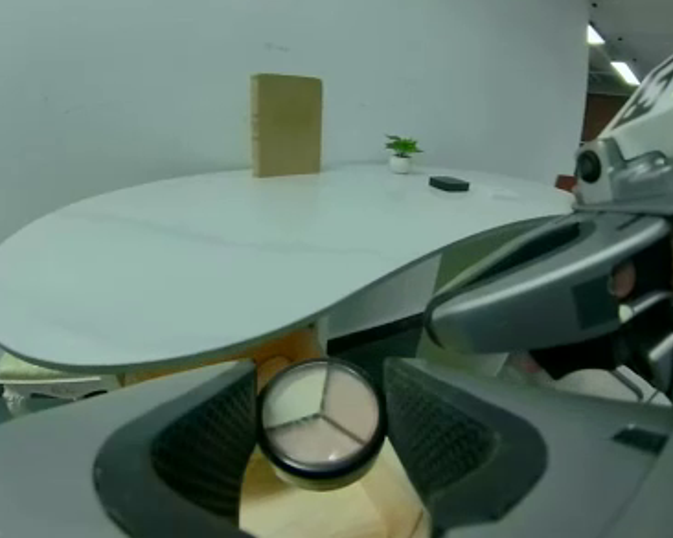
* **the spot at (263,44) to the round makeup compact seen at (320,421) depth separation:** 45.6 centimetres
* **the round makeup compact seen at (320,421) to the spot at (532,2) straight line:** 170.8 centimetres
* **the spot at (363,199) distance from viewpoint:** 46.3 centimetres
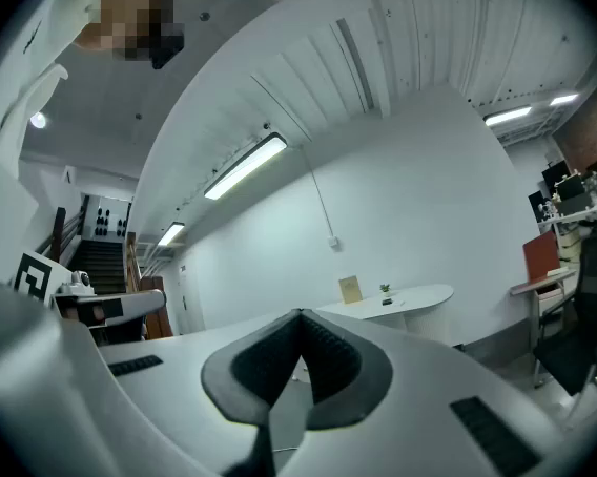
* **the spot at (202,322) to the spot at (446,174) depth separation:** 196.3 centimetres
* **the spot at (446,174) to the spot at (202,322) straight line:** 467.1 centimetres
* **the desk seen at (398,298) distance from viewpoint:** 100.4 centimetres
